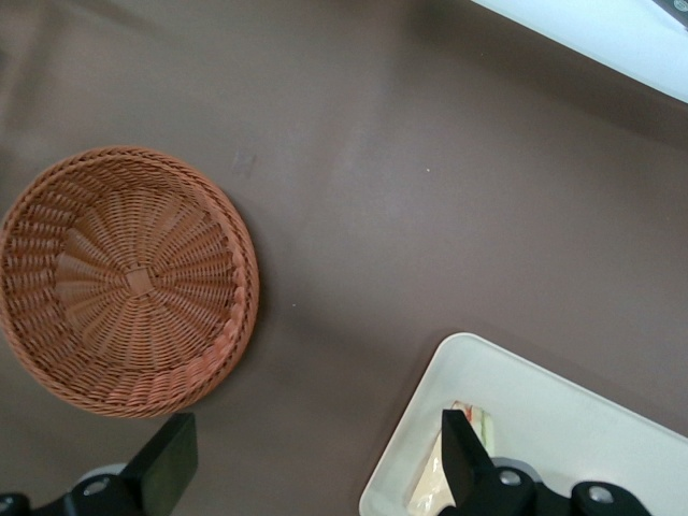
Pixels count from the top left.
Depth estimate for the basket at (x=129, y=280), please. [mm]
Looks like 494 millimetres.
Let me know the depth of the tray at (x=559, y=399). [mm]
Approximately 490 millimetres.
In this picture, how far from the camera is the sandwich at (x=484, y=421), in mm?
About 491 millimetres.
Judging from the image, how far is the spot at (x=272, y=172) from the basket at (x=129, y=280), in mm?
Roughly 213 millimetres.
please estimate depth for the spot at (x=446, y=428)
[mm]
It's roughly 139 millimetres from the lens.
Would you say the spot at (x=294, y=496) or the spot at (x=240, y=231) is farther from the camera?
It's the spot at (x=294, y=496).
How far would I have to move to get from the sandwich at (x=484, y=421) to the spot at (x=396, y=247) in a straight line, in mm?
approx 231 millimetres
